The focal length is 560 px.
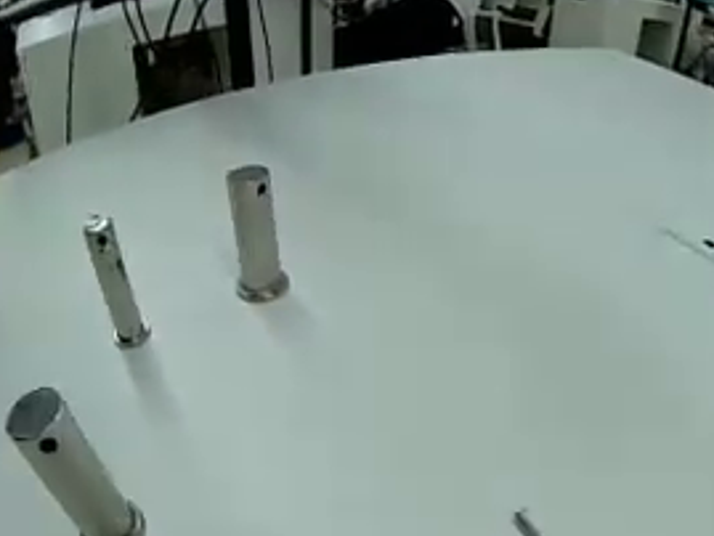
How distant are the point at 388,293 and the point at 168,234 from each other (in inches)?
6.00

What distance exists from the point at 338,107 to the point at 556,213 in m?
0.264

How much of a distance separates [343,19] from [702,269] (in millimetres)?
2295

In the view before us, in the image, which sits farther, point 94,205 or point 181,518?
point 94,205

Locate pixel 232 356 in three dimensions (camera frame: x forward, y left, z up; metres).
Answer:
(0.246, 0.056, -0.038)

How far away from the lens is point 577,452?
194 mm

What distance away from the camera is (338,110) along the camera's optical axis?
1.749 feet

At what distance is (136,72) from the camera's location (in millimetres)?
1823

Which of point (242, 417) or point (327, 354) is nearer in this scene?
point (242, 417)

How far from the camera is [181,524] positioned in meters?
0.174

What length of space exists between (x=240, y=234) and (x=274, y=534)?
0.143m

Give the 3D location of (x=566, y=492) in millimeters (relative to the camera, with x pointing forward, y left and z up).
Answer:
(179, -75, -78)

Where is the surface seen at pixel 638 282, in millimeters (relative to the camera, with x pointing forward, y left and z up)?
(290, -157, -2)

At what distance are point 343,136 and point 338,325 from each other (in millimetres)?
249

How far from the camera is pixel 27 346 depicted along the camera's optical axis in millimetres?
260

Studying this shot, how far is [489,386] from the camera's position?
0.225 meters

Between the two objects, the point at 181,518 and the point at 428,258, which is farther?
the point at 428,258

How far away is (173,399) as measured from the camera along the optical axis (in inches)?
8.83

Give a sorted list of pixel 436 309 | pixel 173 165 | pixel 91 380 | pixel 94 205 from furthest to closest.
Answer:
pixel 173 165, pixel 94 205, pixel 436 309, pixel 91 380

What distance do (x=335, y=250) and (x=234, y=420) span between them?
0.129m

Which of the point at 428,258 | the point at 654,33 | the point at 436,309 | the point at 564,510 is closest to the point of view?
the point at 564,510

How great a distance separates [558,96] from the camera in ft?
1.973

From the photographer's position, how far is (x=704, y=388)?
220 millimetres
